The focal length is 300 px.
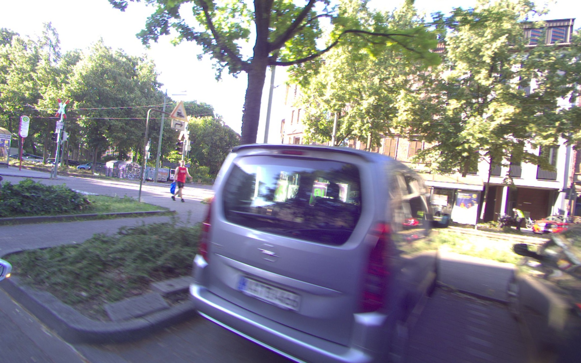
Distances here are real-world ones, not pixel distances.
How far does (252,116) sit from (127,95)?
34066 mm

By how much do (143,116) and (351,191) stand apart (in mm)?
36308

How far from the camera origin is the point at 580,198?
102 ft

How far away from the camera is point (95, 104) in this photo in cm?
3161

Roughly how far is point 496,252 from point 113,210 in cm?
1064

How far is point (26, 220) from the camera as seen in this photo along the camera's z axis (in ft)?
20.4

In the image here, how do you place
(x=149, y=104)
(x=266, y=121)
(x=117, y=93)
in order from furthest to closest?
(x=117, y=93) > (x=149, y=104) > (x=266, y=121)

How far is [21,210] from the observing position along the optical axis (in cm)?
639

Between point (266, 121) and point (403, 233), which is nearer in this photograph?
point (403, 233)

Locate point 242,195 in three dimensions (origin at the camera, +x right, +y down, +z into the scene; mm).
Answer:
(-421, 46, 2565)

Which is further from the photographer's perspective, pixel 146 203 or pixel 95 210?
pixel 146 203

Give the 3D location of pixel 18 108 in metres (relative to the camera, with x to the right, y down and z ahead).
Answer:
(-34.22, -9.79, 37.38)

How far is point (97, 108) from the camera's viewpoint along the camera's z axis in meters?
31.8

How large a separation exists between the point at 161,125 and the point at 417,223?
34.2 metres

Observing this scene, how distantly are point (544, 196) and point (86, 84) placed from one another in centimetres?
4738

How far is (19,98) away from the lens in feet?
116

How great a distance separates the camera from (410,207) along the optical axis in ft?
7.43

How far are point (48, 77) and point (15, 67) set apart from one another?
563 centimetres

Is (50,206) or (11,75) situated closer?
(50,206)

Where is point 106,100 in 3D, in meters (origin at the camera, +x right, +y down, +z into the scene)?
(-20.69, -9.59, 33.28)

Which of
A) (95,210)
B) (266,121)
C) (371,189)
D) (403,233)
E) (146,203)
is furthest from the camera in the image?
(266,121)

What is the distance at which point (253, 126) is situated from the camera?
229 inches

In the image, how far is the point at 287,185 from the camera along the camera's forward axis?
2350mm
